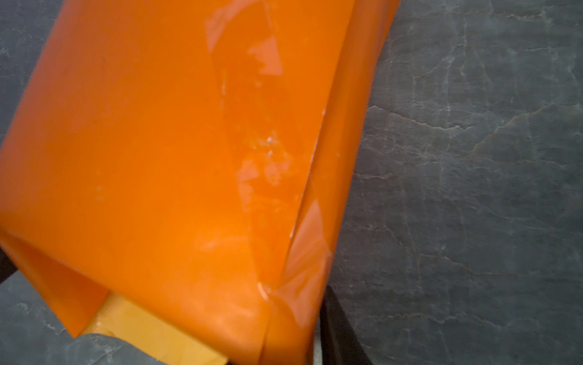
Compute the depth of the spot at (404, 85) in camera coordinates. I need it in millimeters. Roughly 134 millimeters
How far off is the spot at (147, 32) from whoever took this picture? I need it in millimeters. Roughly 66 millimeters
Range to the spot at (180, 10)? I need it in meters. Roughly 0.063 meters
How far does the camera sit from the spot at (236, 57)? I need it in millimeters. Roughly 57 millimeters
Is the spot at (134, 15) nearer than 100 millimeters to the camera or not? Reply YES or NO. YES
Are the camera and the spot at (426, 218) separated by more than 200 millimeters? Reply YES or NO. NO
